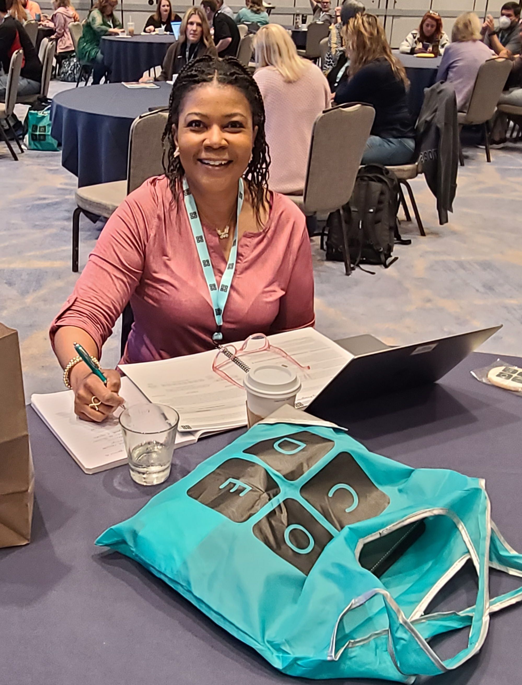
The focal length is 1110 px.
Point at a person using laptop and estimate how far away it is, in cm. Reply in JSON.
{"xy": [192, 243], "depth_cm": 221.7}
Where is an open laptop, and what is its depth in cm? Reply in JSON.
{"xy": [396, 368], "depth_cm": 184.2}
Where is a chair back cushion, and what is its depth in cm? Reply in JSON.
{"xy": [336, 156], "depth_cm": 389.0}
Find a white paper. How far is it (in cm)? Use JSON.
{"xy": [225, 396], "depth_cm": 189.5}
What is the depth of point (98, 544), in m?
1.58
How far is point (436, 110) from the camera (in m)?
4.65
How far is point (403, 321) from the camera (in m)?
3.84
